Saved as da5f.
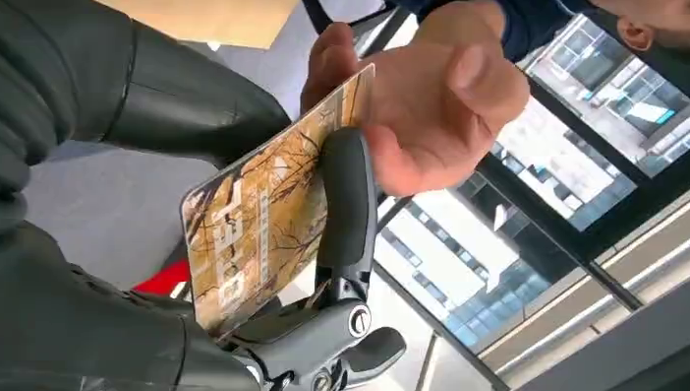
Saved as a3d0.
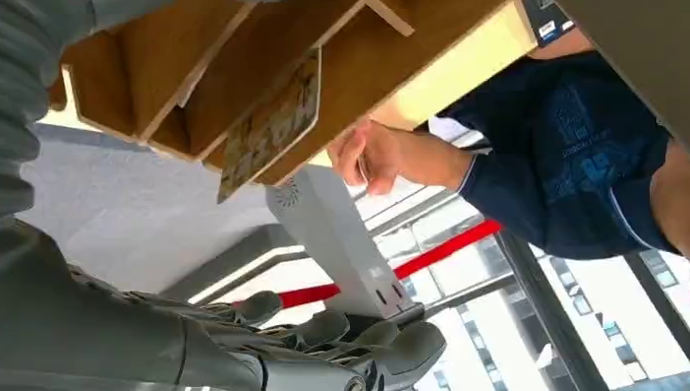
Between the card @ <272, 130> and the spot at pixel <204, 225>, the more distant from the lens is the spot at pixel <204, 225>.
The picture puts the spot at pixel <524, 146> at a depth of 0.69 metres.
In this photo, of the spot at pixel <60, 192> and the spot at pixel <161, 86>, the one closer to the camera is the spot at pixel <161, 86>.
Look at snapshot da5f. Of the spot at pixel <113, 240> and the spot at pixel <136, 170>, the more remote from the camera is the spot at pixel <113, 240>.
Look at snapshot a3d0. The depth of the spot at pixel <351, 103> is 0.16 metres.
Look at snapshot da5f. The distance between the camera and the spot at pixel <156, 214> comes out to 2.43 metres.
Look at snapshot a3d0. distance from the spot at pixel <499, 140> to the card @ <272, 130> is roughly 0.65 metres
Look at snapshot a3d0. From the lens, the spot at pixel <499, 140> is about 0.72 metres away.
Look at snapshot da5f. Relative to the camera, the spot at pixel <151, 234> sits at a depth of 2.58 metres.
